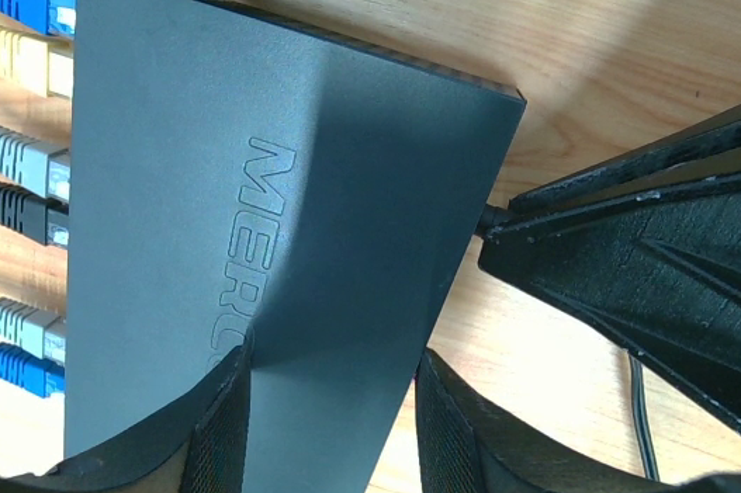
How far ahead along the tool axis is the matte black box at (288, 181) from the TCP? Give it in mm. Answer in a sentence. The fingertips would come level with the matte black box at (288, 181) after a forward move of 18 mm.
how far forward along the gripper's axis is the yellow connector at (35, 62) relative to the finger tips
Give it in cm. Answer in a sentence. The axial distance from the jaws to the yellow connector at (35, 62) is 5 cm.
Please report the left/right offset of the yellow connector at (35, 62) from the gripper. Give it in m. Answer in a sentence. The left/right gap between the gripper fingers and the yellow connector at (35, 62) measures 0.07 m to the left.
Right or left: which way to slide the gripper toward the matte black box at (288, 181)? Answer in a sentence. Horizontally, the matte black box at (288, 181) is offset from the gripper to the left.
